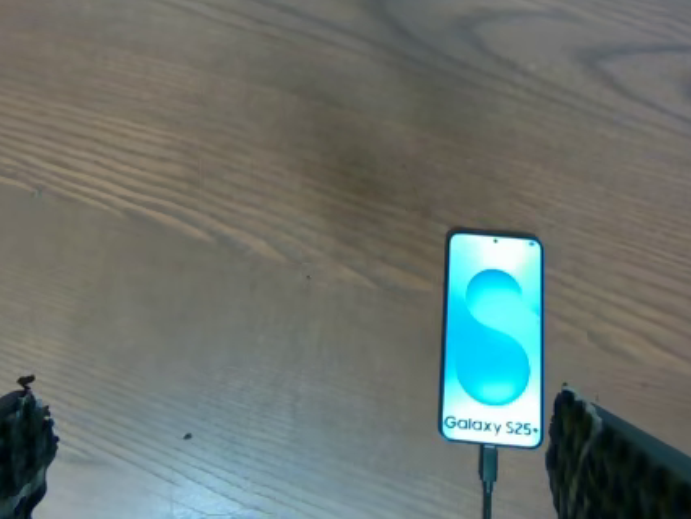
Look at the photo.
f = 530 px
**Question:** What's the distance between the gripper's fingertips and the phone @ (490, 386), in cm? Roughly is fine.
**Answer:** 33

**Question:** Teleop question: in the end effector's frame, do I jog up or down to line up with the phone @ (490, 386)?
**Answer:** down

